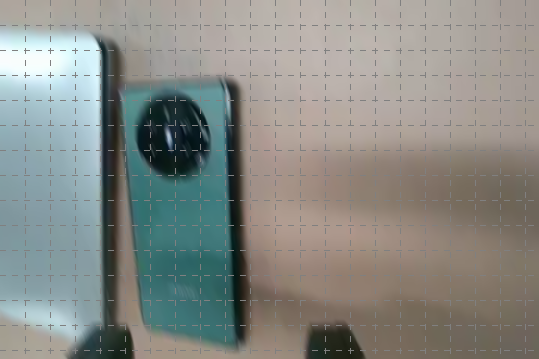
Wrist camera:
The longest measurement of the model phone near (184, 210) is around 15.6cm.
